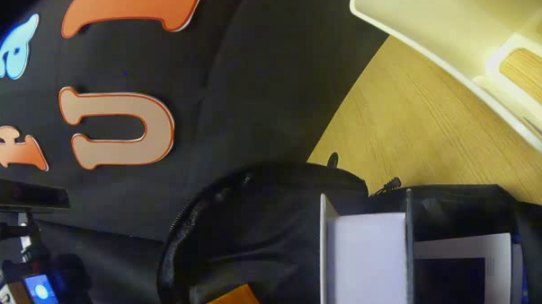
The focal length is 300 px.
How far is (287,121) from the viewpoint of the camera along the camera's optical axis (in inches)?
27.66

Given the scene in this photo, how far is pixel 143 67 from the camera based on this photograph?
536mm

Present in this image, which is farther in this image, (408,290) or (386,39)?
(386,39)

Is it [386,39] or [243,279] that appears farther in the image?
[386,39]

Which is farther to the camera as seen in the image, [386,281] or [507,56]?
[507,56]

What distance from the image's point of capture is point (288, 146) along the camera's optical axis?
76.8 centimetres

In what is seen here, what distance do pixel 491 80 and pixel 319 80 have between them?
1.268ft

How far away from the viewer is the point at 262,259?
0.222m

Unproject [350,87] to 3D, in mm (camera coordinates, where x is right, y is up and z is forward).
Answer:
(165, 171, 623)

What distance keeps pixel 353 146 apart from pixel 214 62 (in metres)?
0.343

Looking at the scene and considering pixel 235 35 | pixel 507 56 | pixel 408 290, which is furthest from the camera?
pixel 235 35

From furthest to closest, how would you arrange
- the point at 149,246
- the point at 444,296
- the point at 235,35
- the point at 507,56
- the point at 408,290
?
the point at 149,246 > the point at 235,35 > the point at 507,56 > the point at 444,296 > the point at 408,290

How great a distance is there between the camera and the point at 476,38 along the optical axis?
0.799ft

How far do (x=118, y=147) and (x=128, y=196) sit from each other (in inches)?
9.60

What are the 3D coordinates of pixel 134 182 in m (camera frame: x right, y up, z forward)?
(-0.426, -0.073, 0.817)

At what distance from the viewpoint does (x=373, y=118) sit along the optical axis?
497 mm

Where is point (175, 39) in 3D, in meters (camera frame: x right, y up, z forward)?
(-0.197, 0.254, 0.499)

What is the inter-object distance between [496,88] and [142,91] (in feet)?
2.076

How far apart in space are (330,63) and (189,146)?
409 mm

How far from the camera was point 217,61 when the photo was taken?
55.4 cm

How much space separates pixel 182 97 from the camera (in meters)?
0.617

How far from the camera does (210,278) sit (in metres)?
0.216

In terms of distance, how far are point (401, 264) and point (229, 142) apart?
2.178 ft
